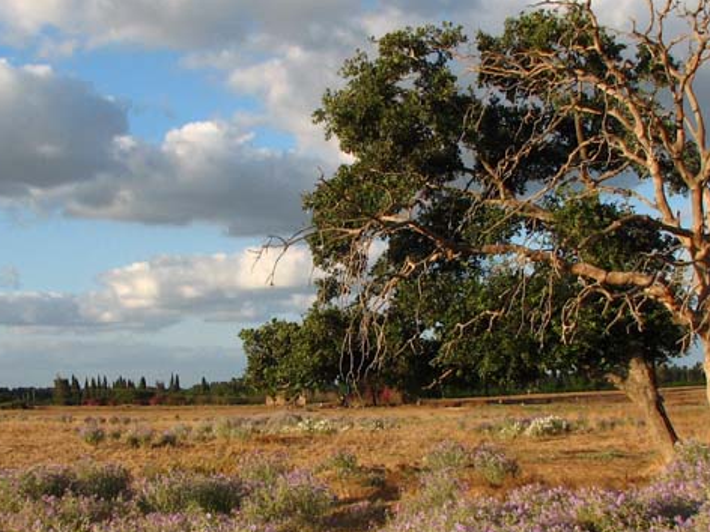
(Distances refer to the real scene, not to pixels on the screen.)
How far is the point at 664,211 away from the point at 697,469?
3.70 meters

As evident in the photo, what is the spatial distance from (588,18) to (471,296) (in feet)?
17.0

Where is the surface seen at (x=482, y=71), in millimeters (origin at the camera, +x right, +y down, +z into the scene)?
(2056, -3145, 15553)

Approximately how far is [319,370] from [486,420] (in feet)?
46.7

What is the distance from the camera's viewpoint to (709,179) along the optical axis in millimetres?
13024

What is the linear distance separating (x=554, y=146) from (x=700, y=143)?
209 inches

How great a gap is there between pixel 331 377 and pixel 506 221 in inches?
239

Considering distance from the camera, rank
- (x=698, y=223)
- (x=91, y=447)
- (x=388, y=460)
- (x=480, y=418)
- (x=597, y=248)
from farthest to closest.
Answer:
(x=480, y=418) → (x=91, y=447) → (x=388, y=460) → (x=597, y=248) → (x=698, y=223)

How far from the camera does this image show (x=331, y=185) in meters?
17.7

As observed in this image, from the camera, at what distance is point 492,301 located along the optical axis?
16.4 m

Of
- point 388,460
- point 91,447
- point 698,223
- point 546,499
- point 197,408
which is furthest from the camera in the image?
point 197,408

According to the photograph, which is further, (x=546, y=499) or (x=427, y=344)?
(x=427, y=344)

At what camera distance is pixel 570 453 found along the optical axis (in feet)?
68.2

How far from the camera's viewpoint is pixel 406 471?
56.1ft

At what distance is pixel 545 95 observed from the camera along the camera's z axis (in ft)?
51.6

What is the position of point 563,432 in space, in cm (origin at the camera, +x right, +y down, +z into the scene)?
(597, 475, 2769)

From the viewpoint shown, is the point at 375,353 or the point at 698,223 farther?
the point at 375,353

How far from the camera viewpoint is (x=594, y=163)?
1676 centimetres

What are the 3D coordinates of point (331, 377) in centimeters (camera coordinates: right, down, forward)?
(-47, 230, 1993)

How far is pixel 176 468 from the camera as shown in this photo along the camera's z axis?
59.6ft

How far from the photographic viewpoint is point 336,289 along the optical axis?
15.8 metres

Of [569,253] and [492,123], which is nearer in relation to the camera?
[569,253]

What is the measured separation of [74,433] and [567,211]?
23.6 meters
